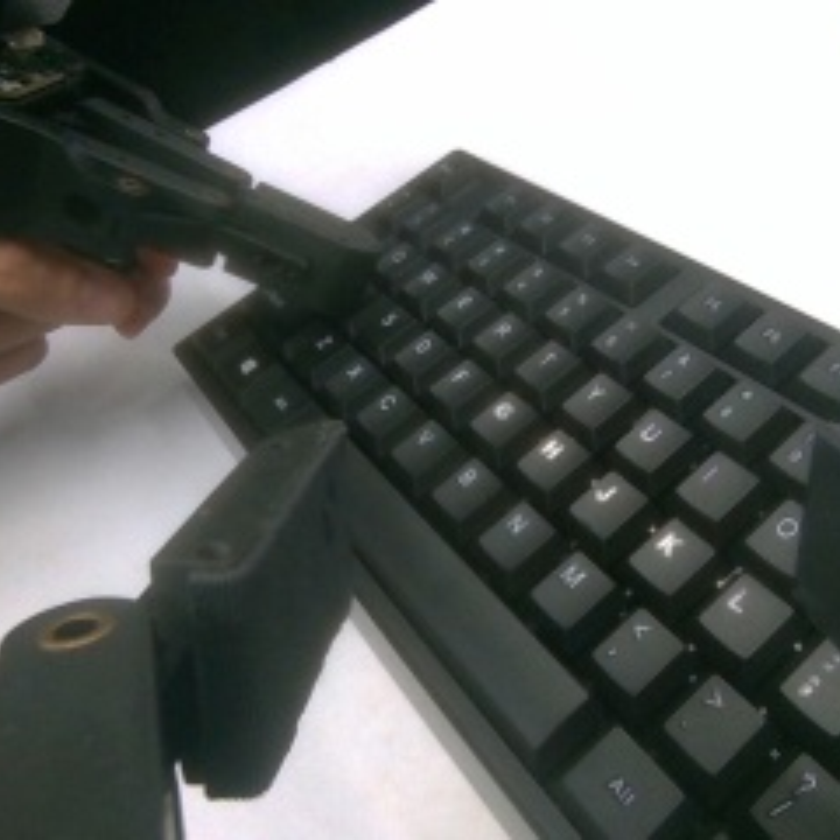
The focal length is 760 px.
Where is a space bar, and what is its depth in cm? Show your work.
Position in the image: (505, 670)
Opposite edges: (423, 636), (480, 585)
Size in pixels = √((480 − 423)² + (636 − 585)²) = 76 px
Physical size ≈ 1.6 cm
Distance = focal length × physical size ÷ size in pixels = 760 × 1.6 ÷ 76 = 16.0 cm
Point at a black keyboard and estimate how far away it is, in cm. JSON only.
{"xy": [582, 393], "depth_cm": 18.9}
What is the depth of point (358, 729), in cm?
17.0
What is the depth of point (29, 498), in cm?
24.6
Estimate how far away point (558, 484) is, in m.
0.174
